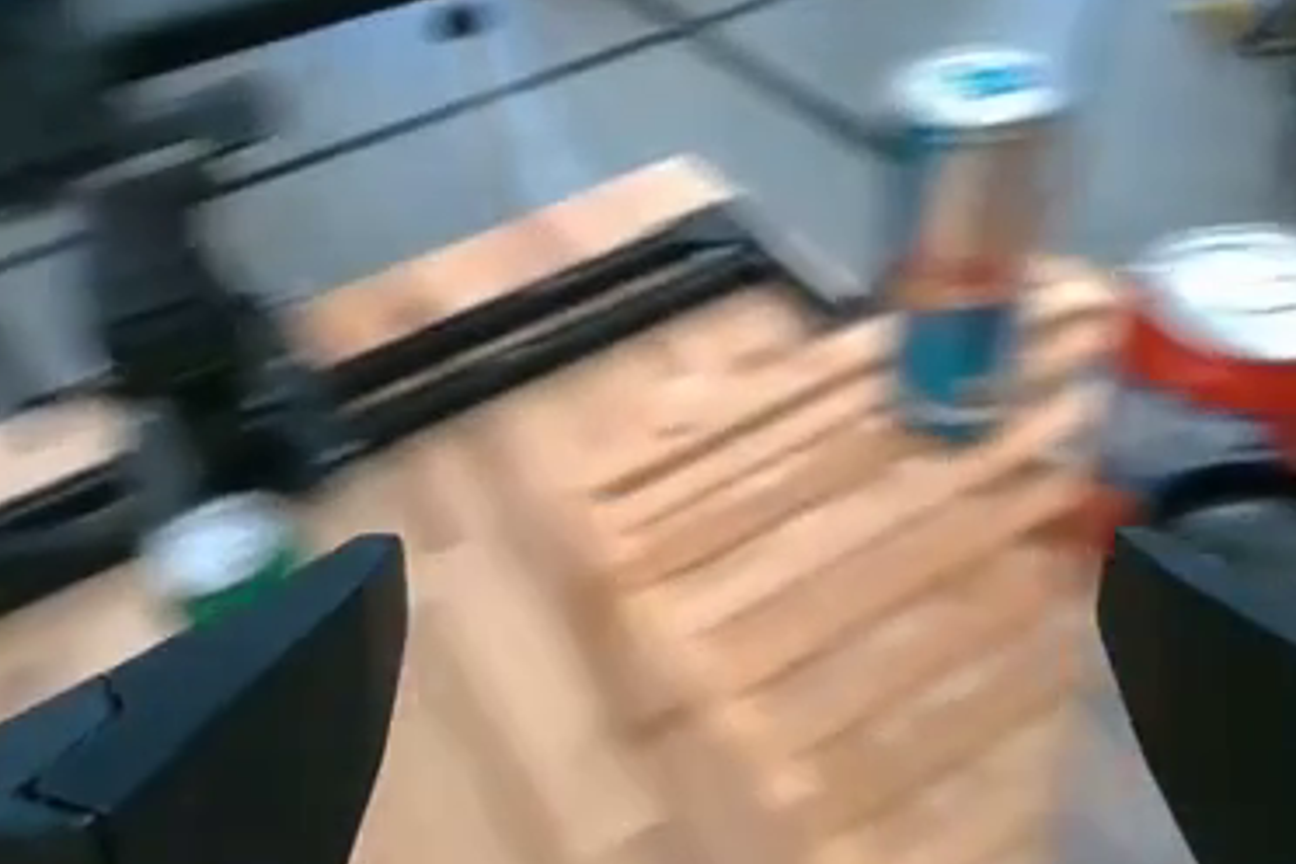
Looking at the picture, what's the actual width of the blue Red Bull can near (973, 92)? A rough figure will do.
Around 46 millimeters.

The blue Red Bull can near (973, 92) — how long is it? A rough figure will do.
Around 140 millimeters.

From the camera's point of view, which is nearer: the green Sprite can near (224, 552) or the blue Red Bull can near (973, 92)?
The blue Red Bull can.

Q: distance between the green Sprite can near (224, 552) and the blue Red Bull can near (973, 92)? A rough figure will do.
Around 355 millimeters.

